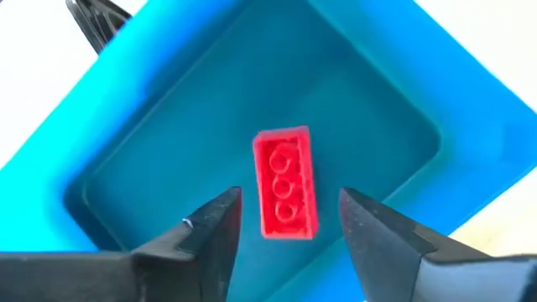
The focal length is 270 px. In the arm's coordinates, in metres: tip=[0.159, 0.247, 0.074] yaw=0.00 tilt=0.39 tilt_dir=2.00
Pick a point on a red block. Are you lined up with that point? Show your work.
Red block: pixel (282, 149)
Going straight down, the gripper lands at: (303, 185)
Offset right in the picture ≈ -0.013 m
Offset up in the picture ≈ 0.022 m
Picture right, in the arm's axes = (cos(yaw), sin(yaw)) = (cos(0.00), sin(0.00)) = (1.000, 0.000)
Picture up, in the arm's axes = (-sin(yaw), cos(yaw)) = (0.000, 1.000)
Move = offset right × picture right + offset up × picture up = -0.013 × (1.000, 0.000) + 0.022 × (0.000, 1.000) = (-0.013, 0.022) m
Target = tip + move = (0.159, 0.247) + (-0.013, 0.022) = (0.146, 0.269) m
Distance to move = √((-0.013)² + 0.022²) = 0.026 m
Lined up (within 0.02 m)? 0.026 ≥ 0.02, so no
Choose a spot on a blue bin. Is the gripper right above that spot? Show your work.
Blue bin: pixel (216, 70)
Going straight down, the gripper lands at: (303, 185)
Offset right in the picture ≈ -0.066 m
Offset up in the picture ≈ 0.083 m
Picture right, in the arm's axes = (cos(yaw), sin(yaw)) = (cos(0.00), sin(0.00)) = (1.000, 0.000)
Picture up, in the arm's axes = (-sin(yaw), cos(yaw)) = (0.000, 1.000)
Move = offset right × picture right + offset up × picture up = -0.066 × (1.000, 0.000) + 0.083 × (0.000, 1.000) = (-0.066, 0.083) m
Target = tip + move = (0.159, 0.247) + (-0.066, 0.083) = (0.093, 0.330) m
Distance to move = √((-0.066)² + 0.083²) = 0.106 m
Lined up (within 0.02 m)? 0.106 ≥ 0.02, so no
